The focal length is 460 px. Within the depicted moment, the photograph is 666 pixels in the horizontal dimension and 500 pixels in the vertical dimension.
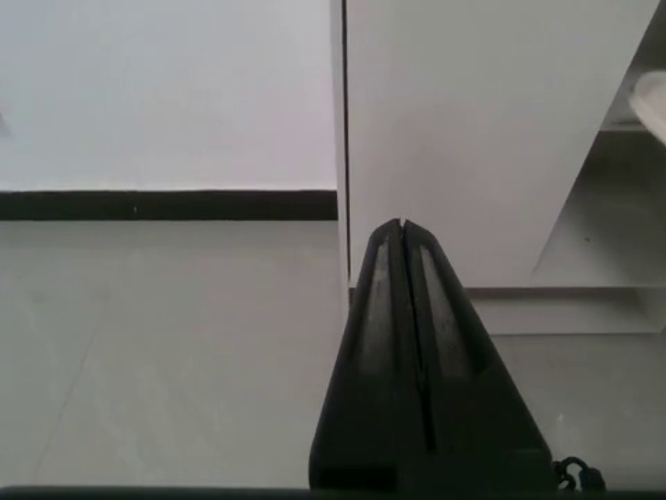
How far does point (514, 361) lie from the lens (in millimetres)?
747

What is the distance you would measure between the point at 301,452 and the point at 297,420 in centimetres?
4.8

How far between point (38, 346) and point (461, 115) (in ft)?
2.535

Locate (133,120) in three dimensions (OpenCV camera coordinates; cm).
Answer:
(-33.7, -22.1, 79.4)

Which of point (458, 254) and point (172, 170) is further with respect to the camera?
point (172, 170)

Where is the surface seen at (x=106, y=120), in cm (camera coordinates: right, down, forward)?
(-38.4, -22.1, 79.6)

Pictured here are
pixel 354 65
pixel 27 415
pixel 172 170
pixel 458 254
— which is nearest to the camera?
pixel 354 65

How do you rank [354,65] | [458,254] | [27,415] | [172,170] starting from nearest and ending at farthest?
[354,65]
[458,254]
[27,415]
[172,170]

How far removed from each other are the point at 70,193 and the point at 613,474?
105.7 centimetres

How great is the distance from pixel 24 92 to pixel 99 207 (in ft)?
0.768

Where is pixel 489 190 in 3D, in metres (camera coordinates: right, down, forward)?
(0.184, -0.070, 0.521)

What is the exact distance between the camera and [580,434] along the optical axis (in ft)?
2.218

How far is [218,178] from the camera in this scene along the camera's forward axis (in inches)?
34.40

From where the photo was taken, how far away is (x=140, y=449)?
2.239 feet

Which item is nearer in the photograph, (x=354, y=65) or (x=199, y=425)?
(x=354, y=65)

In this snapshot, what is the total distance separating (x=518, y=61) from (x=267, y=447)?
1.980 ft

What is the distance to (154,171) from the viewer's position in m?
0.867

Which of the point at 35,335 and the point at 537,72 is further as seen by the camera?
the point at 35,335

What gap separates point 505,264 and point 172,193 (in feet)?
2.050

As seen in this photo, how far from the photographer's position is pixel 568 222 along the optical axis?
72.2cm

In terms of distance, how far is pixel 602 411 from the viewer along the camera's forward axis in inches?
27.42

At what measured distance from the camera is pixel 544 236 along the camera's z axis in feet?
1.894

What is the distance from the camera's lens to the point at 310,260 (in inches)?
34.00
